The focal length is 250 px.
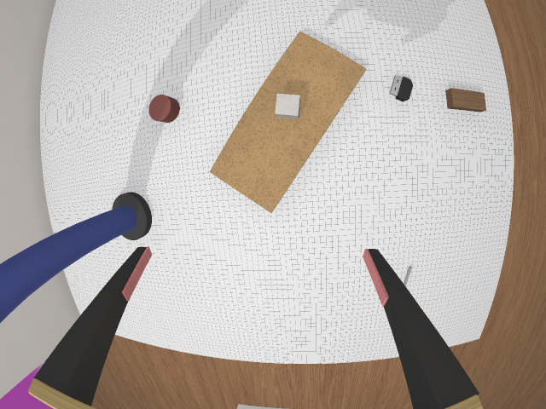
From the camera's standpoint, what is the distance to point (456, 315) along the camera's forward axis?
0.370m

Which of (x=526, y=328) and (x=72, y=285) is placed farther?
(x=526, y=328)

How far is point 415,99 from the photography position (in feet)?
1.033

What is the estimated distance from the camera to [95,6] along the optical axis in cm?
35.0

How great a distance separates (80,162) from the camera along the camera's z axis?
42.7cm

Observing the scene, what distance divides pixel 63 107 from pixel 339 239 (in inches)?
26.00

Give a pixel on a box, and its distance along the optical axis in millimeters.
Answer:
[287, 141], 338 millimeters

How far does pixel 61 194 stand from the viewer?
1.494 ft

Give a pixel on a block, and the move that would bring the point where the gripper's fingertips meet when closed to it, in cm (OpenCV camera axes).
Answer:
(287, 106), offset (2.7, -14.6, 18.5)

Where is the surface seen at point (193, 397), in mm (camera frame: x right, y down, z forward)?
(-737, 1785, 1742)

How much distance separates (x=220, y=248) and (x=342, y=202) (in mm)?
212

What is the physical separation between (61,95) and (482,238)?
94.1 centimetres

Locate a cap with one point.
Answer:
(164, 108)

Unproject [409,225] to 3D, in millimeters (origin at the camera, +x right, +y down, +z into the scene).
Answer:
(217, 33, 354)

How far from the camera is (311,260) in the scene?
39.0cm

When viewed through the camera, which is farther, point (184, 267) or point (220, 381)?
point (220, 381)

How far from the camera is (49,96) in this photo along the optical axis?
41.3 cm

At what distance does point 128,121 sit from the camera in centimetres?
39.1

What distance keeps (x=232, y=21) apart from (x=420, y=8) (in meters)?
0.320

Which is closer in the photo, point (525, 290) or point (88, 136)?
point (88, 136)

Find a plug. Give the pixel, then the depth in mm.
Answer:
[401, 88], 304 mm
